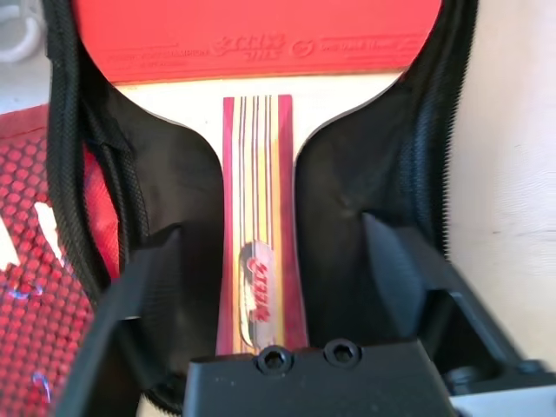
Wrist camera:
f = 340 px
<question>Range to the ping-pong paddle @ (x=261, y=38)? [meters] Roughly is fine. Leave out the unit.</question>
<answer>0.12</answer>
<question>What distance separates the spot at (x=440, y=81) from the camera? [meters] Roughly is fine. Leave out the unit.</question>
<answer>0.13</answer>
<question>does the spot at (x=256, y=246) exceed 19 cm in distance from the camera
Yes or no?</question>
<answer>No</answer>
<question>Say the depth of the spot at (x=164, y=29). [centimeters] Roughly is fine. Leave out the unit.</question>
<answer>12</answer>
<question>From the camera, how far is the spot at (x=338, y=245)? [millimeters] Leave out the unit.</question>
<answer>121</answer>
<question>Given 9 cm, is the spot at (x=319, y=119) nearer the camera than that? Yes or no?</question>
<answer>No</answer>
